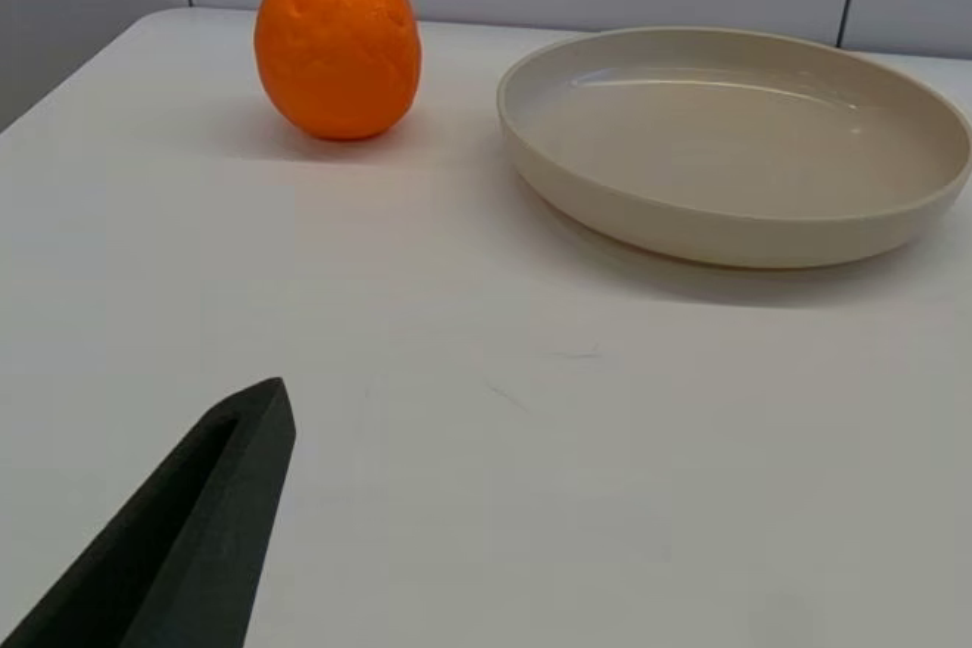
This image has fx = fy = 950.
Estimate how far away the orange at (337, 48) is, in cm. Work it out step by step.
Actual size ≈ 7.1 cm
Opposite edges: (255, 48), (420, 48)
Size in the image = 420 - 255 = 165 px
Distance from the camera = focal length * actual size / size in the image = 950 * 7.1 / 165 = 40.9 cm
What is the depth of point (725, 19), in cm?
57.9
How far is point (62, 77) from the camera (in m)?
0.606
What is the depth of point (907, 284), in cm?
38.0
